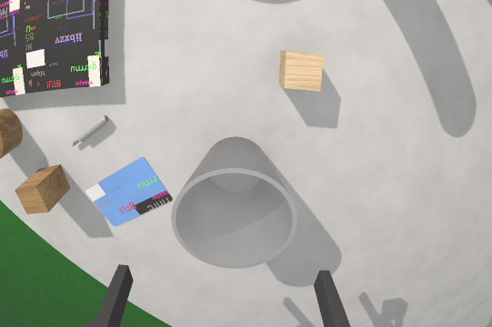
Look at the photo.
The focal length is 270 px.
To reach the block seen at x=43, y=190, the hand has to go left.
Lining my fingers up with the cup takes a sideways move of 0.7 cm right.
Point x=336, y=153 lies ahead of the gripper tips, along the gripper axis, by 12.6 cm.
